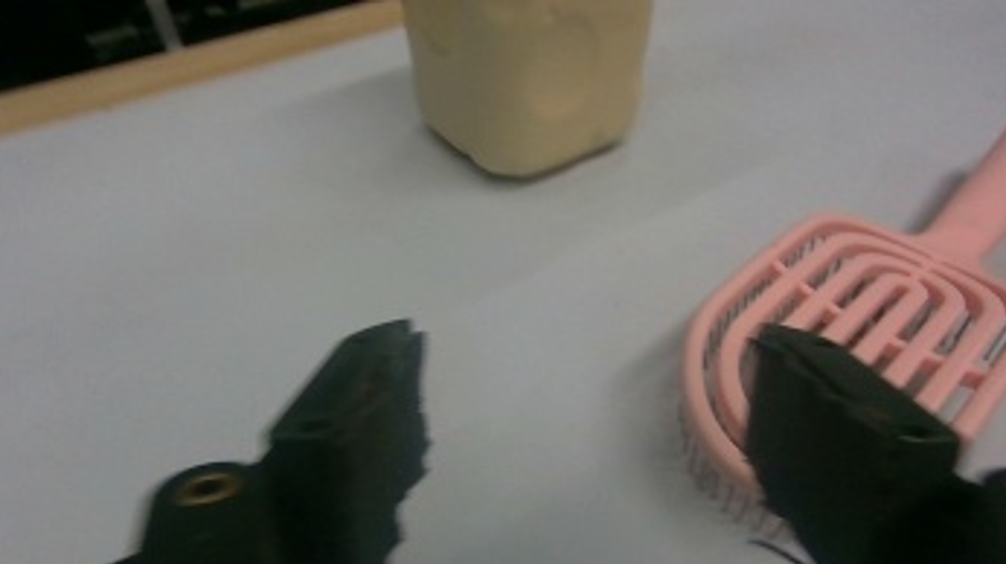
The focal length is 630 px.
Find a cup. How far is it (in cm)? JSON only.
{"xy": [530, 77], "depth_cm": 22.8}
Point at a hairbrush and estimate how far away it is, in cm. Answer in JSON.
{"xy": [882, 303], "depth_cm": 18.3}
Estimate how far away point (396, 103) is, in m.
0.314
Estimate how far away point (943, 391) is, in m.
0.158
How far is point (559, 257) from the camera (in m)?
0.238
